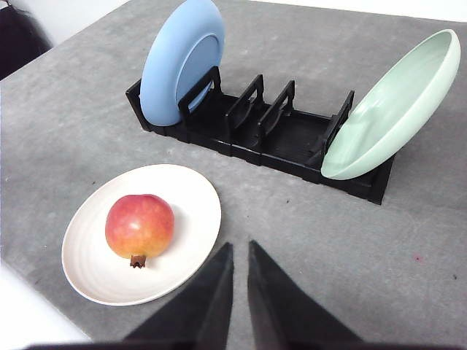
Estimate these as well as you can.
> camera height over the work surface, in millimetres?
357 millimeters
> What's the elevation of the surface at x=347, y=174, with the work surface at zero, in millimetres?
78 millimeters
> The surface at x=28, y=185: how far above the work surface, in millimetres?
0 millimeters
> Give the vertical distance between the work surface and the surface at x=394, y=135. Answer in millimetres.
135 millimeters
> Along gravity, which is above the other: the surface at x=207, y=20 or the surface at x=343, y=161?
The surface at x=207, y=20
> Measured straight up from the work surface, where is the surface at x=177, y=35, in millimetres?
173 millimeters
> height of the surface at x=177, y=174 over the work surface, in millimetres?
18 millimeters
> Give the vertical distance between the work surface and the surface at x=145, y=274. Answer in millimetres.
0 millimeters
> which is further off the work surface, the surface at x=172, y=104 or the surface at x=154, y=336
The surface at x=154, y=336
